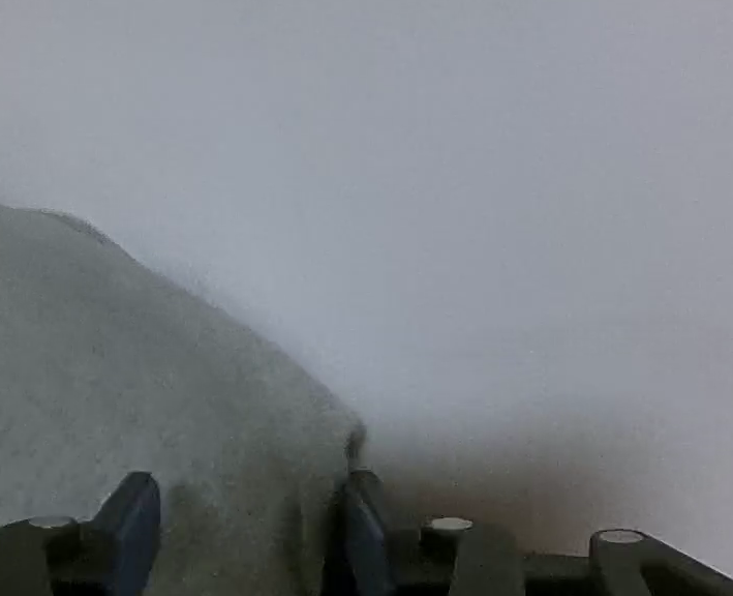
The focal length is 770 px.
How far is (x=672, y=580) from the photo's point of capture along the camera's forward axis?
0.082 m

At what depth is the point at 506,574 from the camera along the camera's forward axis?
8.5 centimetres

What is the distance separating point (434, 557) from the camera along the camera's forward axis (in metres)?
0.098

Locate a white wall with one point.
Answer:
[546,183]

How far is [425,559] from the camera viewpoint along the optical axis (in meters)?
0.098

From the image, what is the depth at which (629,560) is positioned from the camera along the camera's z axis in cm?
8.5
